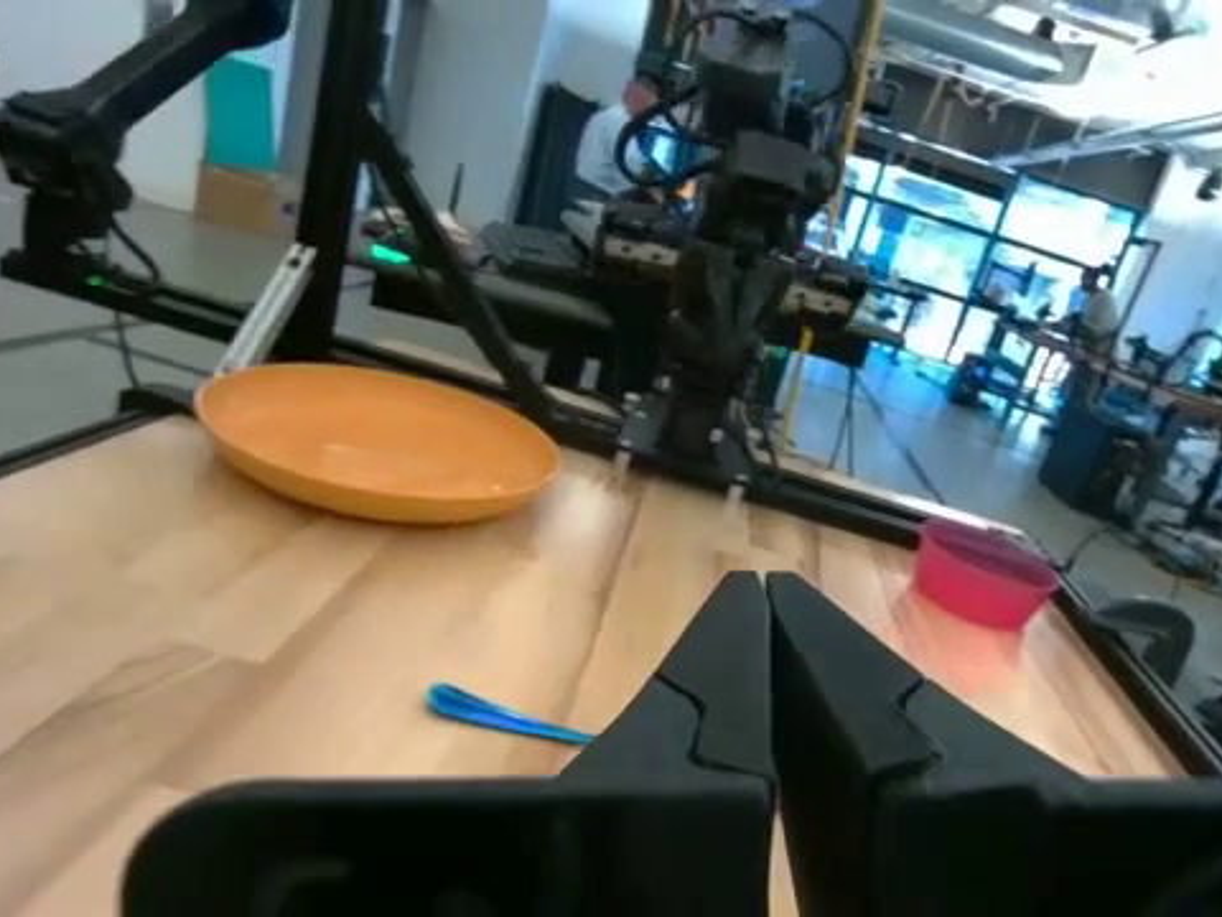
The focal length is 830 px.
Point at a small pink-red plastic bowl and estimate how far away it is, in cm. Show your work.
Pixel: (983, 576)
Endpoints: (920, 545), (1040, 605)
Size in pixels = √((1040 - 920)² + (605 - 545)²) = 134 px
True size ≈ 10.4 cm
Distance from the camera = focal length × true size / size in pixels = 830 × 10.4 / 134 = 64.4 cm
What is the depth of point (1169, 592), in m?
3.860
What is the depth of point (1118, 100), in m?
5.185
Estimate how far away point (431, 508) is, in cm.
51.2
